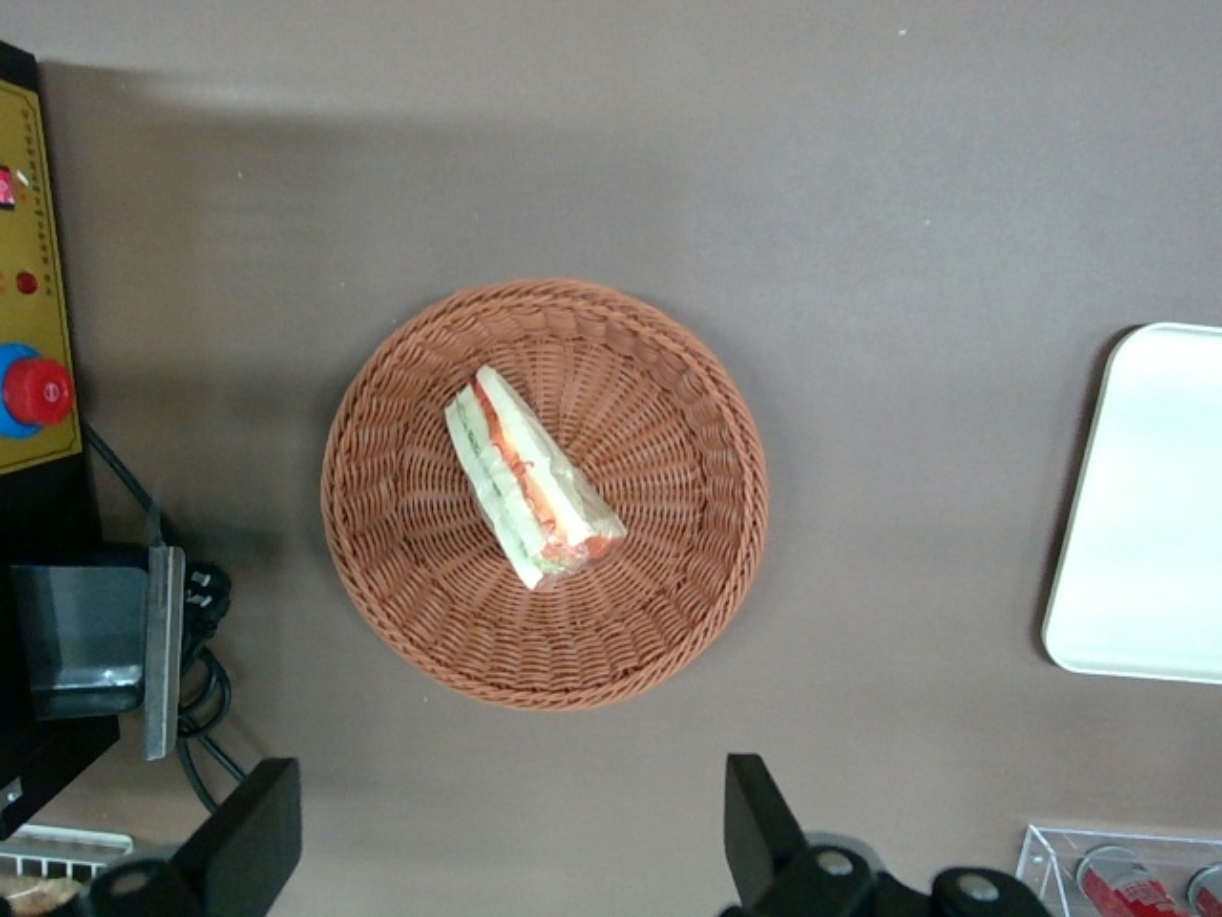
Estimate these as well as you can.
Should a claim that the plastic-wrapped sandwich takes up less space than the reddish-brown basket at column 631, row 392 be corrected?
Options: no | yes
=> no
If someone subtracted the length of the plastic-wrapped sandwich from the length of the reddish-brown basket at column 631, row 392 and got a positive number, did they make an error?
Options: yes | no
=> no
